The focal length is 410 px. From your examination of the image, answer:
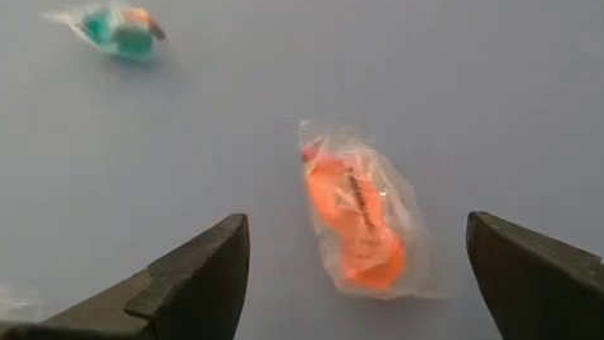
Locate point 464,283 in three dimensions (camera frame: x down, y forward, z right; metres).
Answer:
(0.035, 0.125, 0.050)

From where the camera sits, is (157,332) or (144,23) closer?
(157,332)

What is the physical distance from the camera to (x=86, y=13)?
0.218 meters

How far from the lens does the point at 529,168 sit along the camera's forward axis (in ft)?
0.475

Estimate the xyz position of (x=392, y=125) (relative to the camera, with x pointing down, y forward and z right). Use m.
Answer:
(-0.018, 0.166, 0.037)

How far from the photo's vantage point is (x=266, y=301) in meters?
0.132

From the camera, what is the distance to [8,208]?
0.173 meters

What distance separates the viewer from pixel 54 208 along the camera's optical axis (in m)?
0.169

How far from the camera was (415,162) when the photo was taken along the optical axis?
0.154m

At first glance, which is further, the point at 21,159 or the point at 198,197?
the point at 21,159

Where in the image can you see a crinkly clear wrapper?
(355, 217)

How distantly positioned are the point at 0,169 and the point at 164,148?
7.6 cm

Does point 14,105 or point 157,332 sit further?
point 14,105

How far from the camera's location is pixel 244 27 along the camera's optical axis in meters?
0.224

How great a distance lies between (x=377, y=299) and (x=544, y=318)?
59 mm

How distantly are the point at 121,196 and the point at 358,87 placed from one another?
0.109m

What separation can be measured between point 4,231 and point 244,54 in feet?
0.422

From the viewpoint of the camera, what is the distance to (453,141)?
0.157m
